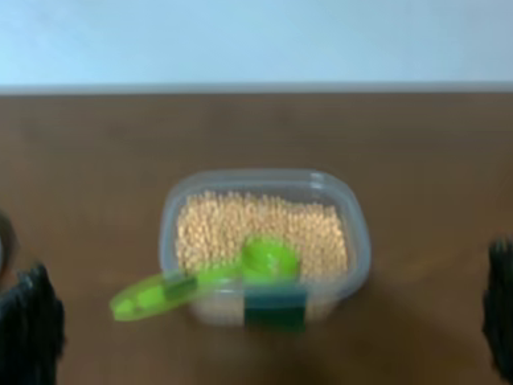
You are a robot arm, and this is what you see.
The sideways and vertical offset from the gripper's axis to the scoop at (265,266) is 0.1 in to the right and 6.0 in down.
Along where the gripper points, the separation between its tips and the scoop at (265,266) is 7.5 in.
